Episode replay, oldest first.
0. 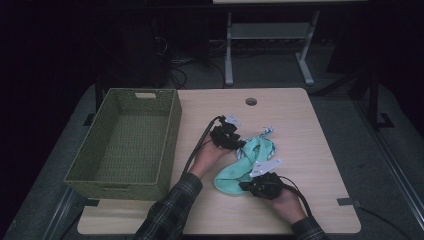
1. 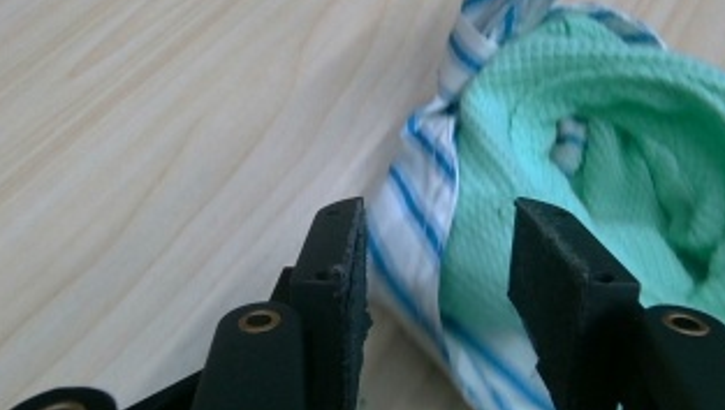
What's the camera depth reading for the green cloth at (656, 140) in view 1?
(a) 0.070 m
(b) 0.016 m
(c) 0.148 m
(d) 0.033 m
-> (c) 0.148 m
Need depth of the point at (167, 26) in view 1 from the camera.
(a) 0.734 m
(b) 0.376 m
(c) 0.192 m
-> (c) 0.192 m
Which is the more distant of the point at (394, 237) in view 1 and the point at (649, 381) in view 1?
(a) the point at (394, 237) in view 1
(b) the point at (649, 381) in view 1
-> (a) the point at (394, 237) in view 1
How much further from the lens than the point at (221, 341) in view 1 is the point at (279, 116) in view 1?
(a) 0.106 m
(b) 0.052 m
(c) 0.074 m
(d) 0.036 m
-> (a) 0.106 m
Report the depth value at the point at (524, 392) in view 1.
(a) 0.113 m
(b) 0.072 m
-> (a) 0.113 m
